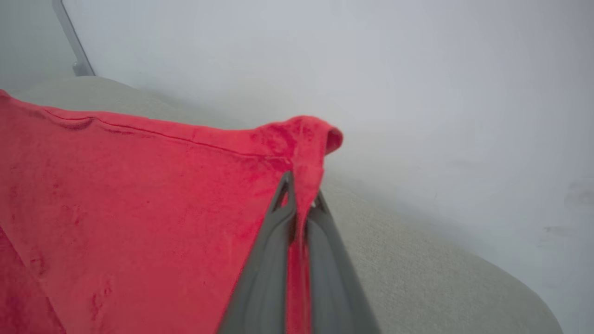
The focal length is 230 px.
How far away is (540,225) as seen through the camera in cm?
39.2

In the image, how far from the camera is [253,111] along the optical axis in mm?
571

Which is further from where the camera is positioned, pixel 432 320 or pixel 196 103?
pixel 196 103

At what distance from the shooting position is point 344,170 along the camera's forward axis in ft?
1.765

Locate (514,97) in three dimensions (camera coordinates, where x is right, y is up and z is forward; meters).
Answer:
(0.321, 0.095, 0.318)

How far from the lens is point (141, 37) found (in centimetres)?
62.0

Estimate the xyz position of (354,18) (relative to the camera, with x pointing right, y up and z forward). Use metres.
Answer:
(0.095, 0.233, 0.362)

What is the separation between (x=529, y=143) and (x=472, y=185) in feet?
0.371

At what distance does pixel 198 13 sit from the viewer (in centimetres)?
49.2

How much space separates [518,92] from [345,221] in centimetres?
31.4

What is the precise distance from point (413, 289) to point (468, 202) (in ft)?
0.834

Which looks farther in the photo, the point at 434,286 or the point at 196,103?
the point at 196,103

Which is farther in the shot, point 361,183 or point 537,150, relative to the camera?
point 361,183

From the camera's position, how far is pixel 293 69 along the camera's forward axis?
460 millimetres

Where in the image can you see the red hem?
(297,134)

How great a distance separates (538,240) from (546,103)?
280 mm

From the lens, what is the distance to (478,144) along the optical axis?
0.375 meters

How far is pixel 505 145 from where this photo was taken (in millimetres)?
356
